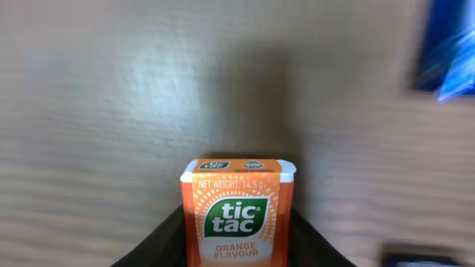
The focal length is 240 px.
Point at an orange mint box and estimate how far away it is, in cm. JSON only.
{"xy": [236, 190], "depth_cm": 7.7}
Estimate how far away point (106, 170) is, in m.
0.112
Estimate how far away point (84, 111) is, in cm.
10.8
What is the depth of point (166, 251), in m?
0.072
